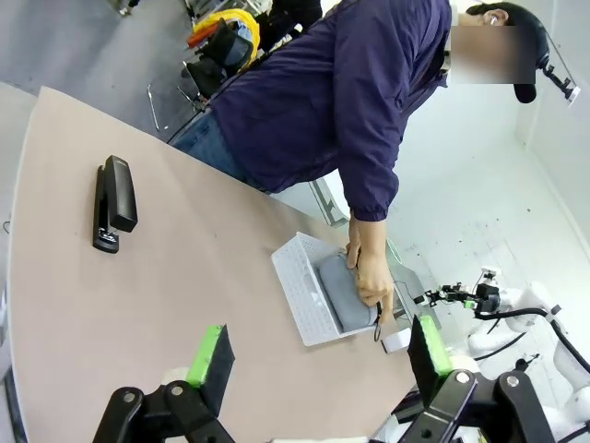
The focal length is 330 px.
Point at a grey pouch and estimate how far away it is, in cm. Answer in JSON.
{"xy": [355, 316], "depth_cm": 74.1}
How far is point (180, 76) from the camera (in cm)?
234.6
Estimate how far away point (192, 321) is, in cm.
39.9
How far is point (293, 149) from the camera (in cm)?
72.7
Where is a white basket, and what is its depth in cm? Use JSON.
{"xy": [298, 258], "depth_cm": 62.7}
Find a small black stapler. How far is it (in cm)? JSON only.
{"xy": [115, 209], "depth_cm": 31.2}
